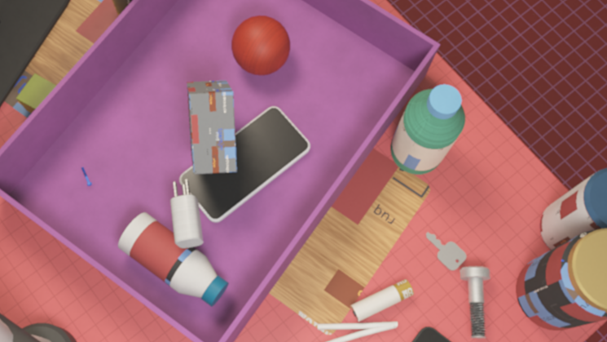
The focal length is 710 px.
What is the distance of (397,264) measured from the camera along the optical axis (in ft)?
2.50

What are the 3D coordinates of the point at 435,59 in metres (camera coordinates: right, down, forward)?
(0.156, -0.132, 0.841)

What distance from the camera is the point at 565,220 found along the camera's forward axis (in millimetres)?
712

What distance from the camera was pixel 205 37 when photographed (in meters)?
0.83

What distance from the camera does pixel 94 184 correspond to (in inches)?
30.42

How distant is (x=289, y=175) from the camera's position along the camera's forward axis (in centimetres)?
78.5

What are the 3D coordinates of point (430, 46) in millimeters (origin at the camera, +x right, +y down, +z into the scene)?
(137, -134, 767)

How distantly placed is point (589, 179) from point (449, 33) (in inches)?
49.21

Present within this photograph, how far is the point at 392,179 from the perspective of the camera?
2.597 ft

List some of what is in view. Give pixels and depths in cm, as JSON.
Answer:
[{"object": "bottle", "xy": [428, 130], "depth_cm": 69.4}, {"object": "key", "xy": [447, 253], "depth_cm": 76.5}, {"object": "bolt", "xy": [476, 297], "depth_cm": 73.2}, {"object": "ball", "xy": [261, 45], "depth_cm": 76.4}]

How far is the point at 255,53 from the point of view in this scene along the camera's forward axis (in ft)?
2.52

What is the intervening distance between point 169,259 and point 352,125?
25.8 cm

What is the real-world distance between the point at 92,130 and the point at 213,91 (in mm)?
185

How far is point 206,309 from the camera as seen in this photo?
28.96 inches

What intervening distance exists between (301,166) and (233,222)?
0.10 meters
